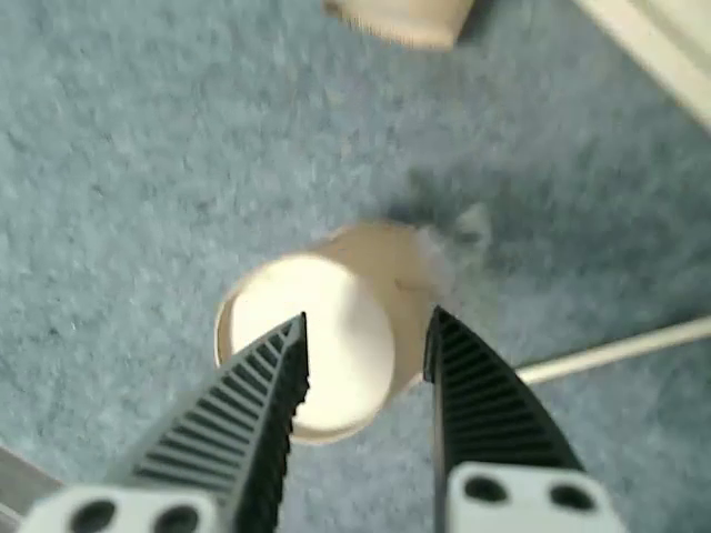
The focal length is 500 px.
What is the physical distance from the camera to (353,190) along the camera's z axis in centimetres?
22.3

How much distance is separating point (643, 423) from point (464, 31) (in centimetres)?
17.7

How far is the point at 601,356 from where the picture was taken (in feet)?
0.676

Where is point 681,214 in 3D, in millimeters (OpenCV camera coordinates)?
(129, -19, 196)

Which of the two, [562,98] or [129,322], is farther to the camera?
[129,322]

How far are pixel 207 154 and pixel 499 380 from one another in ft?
0.604

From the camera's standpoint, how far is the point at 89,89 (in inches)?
10.08

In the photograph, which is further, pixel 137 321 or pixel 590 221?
pixel 137 321

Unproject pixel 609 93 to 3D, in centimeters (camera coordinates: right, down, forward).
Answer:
(10.4, -6.7, 20.0)

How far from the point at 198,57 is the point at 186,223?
0.262 feet

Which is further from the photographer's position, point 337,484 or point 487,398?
point 337,484

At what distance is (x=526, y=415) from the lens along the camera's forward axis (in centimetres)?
9.3

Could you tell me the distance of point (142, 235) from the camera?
26.9 centimetres

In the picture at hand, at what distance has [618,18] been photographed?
0.193m

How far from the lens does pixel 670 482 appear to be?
0.215 meters

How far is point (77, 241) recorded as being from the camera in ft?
0.912

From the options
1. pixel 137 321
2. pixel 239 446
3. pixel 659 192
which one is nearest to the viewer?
pixel 239 446

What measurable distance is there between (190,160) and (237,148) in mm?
27

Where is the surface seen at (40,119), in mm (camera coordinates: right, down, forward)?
(-161, -75, 266)

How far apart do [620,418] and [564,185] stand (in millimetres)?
99

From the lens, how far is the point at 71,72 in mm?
257

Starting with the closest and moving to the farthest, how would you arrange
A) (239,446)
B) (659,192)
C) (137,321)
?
(239,446) → (659,192) → (137,321)

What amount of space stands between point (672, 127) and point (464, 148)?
8.0 cm
